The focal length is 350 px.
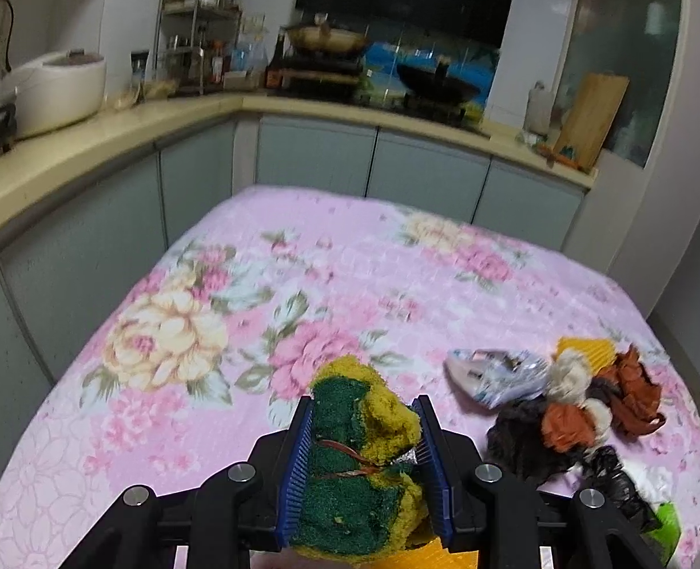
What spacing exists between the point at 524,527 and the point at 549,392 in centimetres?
19.7

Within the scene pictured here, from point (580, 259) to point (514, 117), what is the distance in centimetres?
77.9

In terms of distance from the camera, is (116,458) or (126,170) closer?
(116,458)

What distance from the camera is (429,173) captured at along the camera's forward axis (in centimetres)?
104.6

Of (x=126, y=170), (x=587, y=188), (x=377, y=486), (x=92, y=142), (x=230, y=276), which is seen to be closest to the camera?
(x=377, y=486)

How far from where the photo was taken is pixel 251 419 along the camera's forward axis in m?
0.207

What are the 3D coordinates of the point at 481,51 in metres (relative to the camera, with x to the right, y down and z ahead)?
(0.560, -1.048, 1.235)

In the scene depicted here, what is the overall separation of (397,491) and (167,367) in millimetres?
203

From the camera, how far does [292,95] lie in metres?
1.081

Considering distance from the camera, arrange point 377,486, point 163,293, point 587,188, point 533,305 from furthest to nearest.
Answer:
point 587,188 → point 533,305 → point 163,293 → point 377,486

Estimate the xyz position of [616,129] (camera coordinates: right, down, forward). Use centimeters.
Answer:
(87.7, -55.3, 84.5)

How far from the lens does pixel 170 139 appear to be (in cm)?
64.6

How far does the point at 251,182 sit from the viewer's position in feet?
3.637

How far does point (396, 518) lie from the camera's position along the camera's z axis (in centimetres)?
8.1

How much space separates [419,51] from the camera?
1.275m

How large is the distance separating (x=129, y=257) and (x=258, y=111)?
0.631m

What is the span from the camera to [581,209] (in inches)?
40.73

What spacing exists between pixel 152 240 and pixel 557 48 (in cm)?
177.1

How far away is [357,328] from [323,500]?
209mm

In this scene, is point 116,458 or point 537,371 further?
point 537,371

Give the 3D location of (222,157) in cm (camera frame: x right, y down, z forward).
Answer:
(-38.2, -39.0, 97.0)

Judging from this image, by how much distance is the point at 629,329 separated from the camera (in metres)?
0.377
